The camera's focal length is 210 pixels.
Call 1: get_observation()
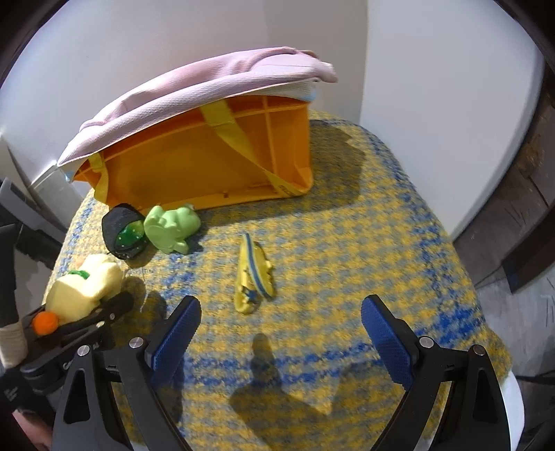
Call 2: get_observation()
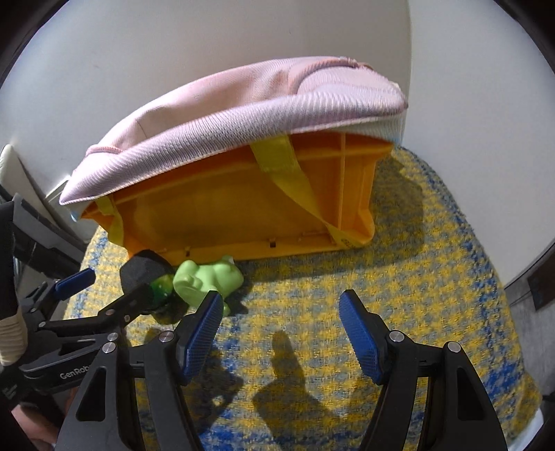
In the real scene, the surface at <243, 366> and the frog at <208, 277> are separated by eighty-four millimetres, point to point.
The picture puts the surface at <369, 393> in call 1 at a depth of one hundred seventeen millimetres.
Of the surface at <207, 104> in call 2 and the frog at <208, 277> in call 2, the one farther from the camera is the surface at <207, 104> in call 2.
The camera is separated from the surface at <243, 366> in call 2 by one hundred fifty-three millimetres.
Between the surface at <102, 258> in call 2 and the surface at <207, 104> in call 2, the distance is two hundred seventy-four millimetres.
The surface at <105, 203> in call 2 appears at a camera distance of one hundred twenty-five millimetres.
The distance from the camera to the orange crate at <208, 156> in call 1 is one hundred ninety-two millimetres.
